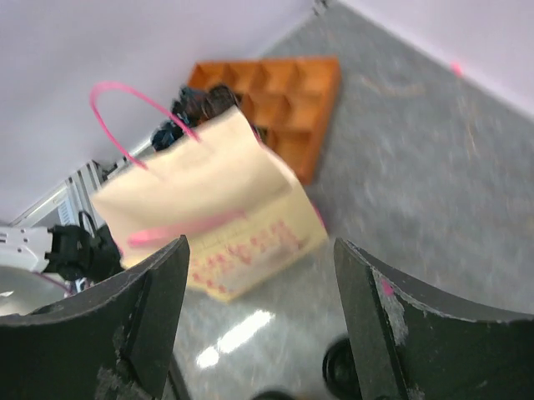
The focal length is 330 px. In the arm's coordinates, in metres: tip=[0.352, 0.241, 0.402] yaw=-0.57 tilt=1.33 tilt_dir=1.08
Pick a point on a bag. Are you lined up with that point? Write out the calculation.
Bag: at (218, 189)
Where the gripper would land, going straight down: (348, 324)
Error right in the picture: about -0.096 m
Error up in the picture: about 0.117 m
Picture right, in the arm's axes = (cos(yaw), sin(yaw)) = (cos(-0.57), sin(-0.57)) = (0.842, -0.540)
Picture up, in the arm's axes = (-sin(yaw), cos(yaw)) = (0.540, 0.842)
Move = error right * picture right + error up * picture up = -0.096 * (0.842, -0.540) + 0.117 * (0.540, 0.842) = (-0.018, 0.150) m
Goal = tip + move = (0.352, 0.241) + (-0.018, 0.150) = (0.334, 0.391) m
Distance to move = sqrt((-0.018)^2 + 0.150^2) = 0.151 m
Lined up (within 0.02 m)? 0.151 >= 0.02, so no
